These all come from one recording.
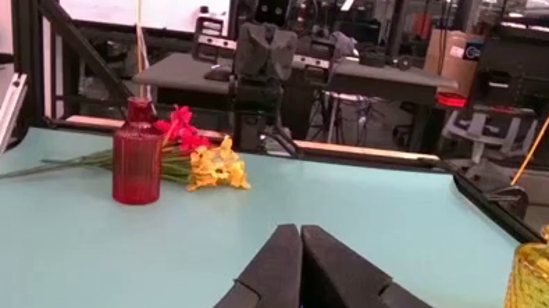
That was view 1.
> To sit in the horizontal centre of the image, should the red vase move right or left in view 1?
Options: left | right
right
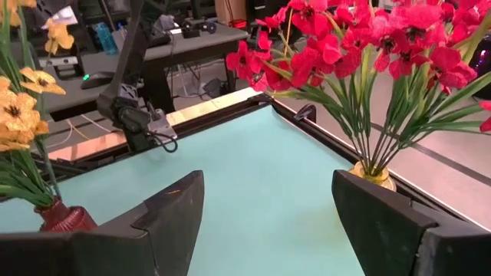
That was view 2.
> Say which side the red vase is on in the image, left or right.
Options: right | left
left
